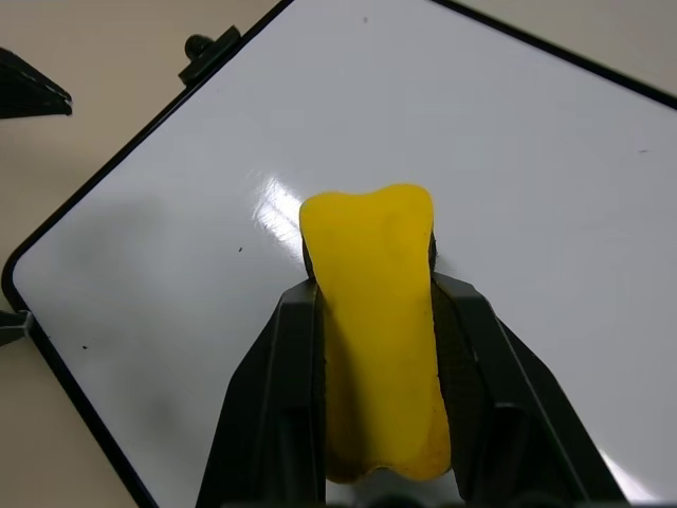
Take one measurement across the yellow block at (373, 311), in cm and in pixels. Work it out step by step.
Physical size ≈ 6.2 cm
Edge pixels: (364, 194), (385, 467)
Size in pixels = √((385 − 364)² + (467 − 194)²) = 274 px
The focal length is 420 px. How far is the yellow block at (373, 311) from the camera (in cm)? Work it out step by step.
Distance from the camera = focal length × physical size / size in pixels = 420 × 6.2 / 274 = 9.5 cm
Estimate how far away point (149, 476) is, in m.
0.11
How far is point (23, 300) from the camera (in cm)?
13.6
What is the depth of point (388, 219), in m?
0.10
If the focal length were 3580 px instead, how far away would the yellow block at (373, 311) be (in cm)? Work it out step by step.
Distance from the camera = focal length × physical size / size in pixels = 3580 × 6.2 / 274 = 81.0 cm
